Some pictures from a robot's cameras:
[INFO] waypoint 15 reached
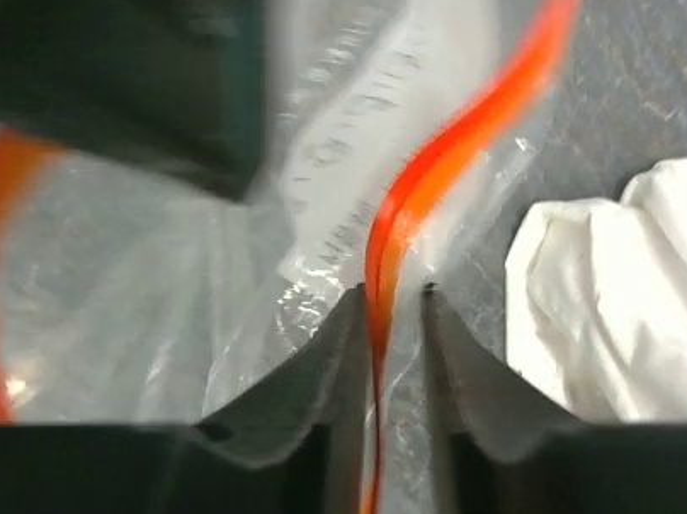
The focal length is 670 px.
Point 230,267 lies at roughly 34cm from the camera.
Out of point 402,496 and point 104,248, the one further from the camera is point 402,496.
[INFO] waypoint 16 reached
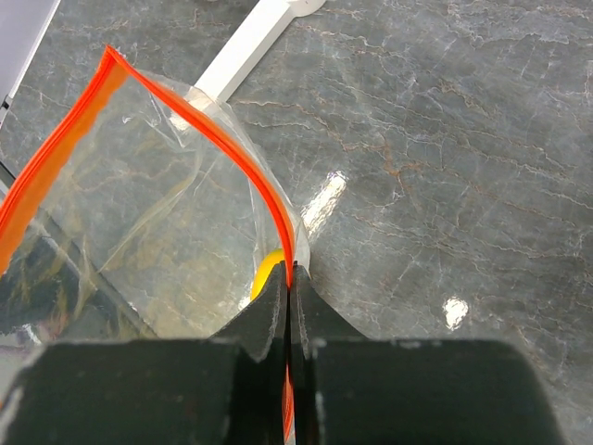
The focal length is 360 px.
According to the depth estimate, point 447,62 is 31cm from the camera.
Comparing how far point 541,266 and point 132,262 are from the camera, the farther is point 132,262.
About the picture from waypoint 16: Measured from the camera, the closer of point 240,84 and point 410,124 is point 410,124.
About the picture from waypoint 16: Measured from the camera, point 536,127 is 29cm away.
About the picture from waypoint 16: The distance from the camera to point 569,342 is 28cm.
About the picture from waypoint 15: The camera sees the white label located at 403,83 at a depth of 38cm.
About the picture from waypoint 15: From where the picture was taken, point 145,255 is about 32cm away.
